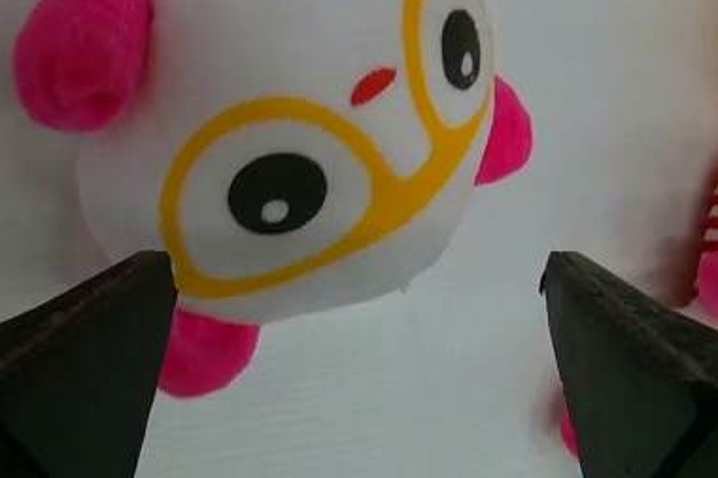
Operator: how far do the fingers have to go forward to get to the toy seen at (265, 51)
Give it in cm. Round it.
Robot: 4 centimeters
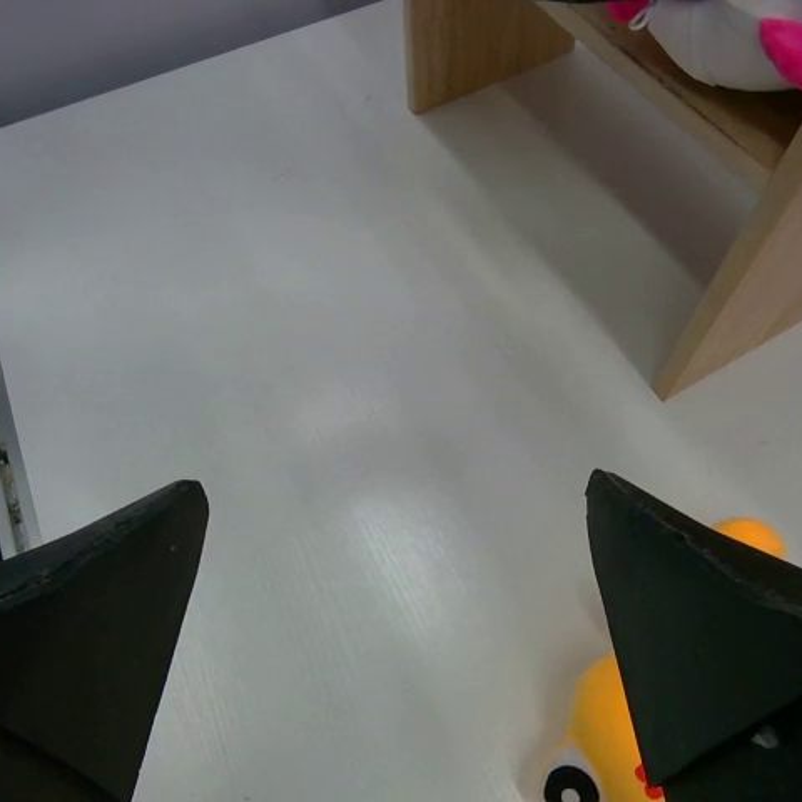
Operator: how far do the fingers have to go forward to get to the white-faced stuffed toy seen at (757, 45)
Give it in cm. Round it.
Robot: 22 centimeters
